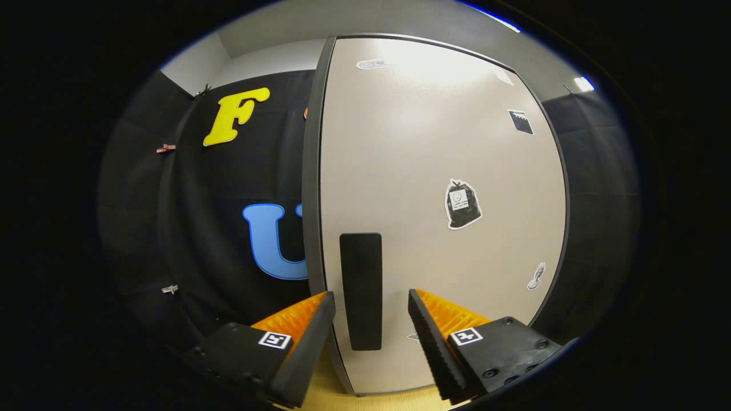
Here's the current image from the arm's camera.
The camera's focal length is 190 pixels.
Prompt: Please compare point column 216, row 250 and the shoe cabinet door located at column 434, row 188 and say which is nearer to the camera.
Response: Closer: the shoe cabinet door located at column 434, row 188

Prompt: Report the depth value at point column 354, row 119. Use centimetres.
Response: 14.9 cm or so.

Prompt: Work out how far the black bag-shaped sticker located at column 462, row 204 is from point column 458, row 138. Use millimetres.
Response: My estimate is 76 mm.

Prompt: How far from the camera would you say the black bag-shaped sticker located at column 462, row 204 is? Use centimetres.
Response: Approximately 16.0 cm.

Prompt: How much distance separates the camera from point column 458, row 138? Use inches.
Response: Around 6.2 in.

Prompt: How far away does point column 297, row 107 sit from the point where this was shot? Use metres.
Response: Point column 297, row 107 sits about 0.543 m away.

